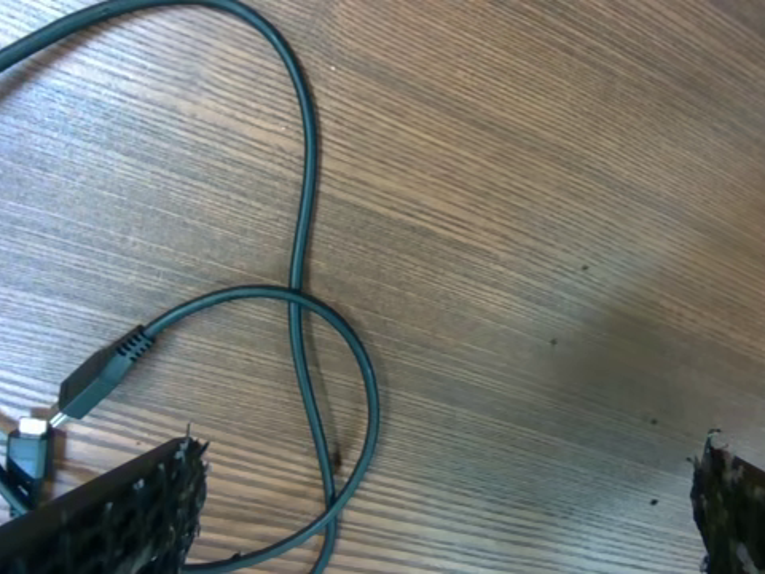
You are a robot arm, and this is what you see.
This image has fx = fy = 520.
1. How long is the chunky black plug at <96, 377>, as best you can tell? Reply in plain English.
About 4.4 centimeters, I think.
2. Can you tell how far the chunky black plug at <96, 377> is from the camera? Reply in plain English.
The chunky black plug at <96, 377> sits about 20.6 centimeters away.
